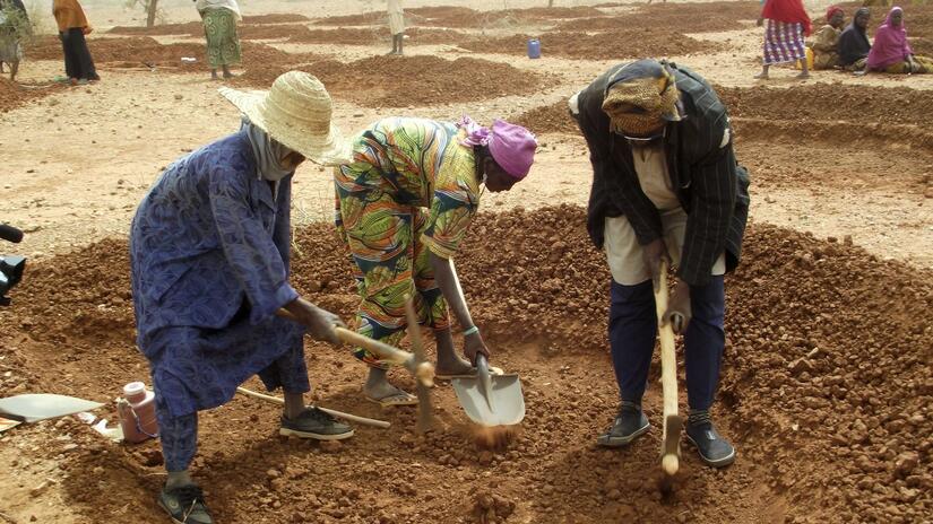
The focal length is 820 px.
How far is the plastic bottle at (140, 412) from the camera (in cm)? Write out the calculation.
Opposite edges: (133, 382), (140, 443)
True span ≈ 22.6 cm
Apparent span = sqrt((140 - 133)^2 + (443 - 382)^2) = 61 px
Distance = focal length * true span / apparent span = 820 * 22.6 / 61 = 303.8 cm
